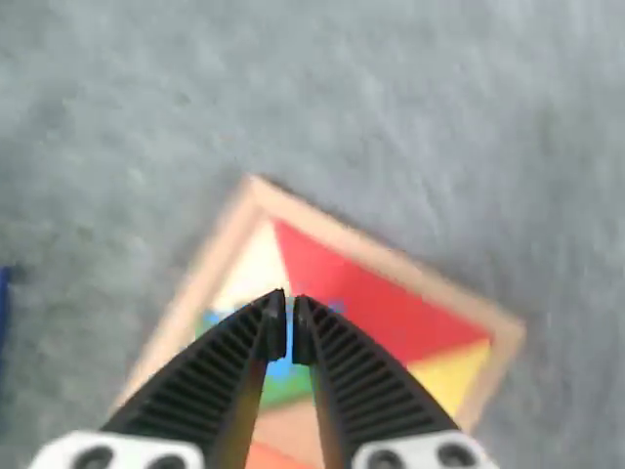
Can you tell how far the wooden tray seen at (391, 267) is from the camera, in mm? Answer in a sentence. Along the camera's viewing axis, the wooden tray seen at (391, 267) is 167 mm out.
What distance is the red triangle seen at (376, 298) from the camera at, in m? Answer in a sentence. In camera coordinates, the red triangle seen at (376, 298) has a depth of 0.168 m.
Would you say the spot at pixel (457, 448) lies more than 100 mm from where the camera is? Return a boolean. false
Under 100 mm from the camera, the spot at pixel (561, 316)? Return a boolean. false
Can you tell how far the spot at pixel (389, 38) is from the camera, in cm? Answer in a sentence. The z-distance from the camera to the spot at pixel (389, 38) is 17.4 cm.
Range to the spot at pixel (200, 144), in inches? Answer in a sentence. From the lens, the spot at pixel (200, 144) is about 6.7 in away.
